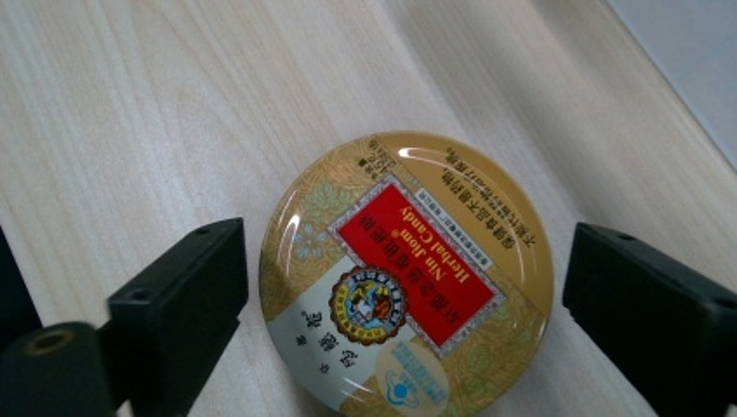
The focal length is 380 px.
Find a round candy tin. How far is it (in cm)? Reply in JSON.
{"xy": [407, 266], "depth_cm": 8.9}
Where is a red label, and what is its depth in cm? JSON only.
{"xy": [388, 233], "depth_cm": 9.1}
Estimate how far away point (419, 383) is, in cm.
8.5
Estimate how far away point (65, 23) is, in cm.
12.6
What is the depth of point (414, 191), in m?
0.092
